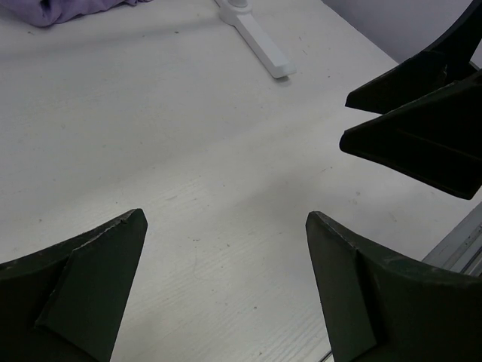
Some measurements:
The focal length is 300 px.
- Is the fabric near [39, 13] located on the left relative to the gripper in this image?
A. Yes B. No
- A
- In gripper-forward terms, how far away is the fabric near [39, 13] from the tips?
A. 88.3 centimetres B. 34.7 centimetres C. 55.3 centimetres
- B
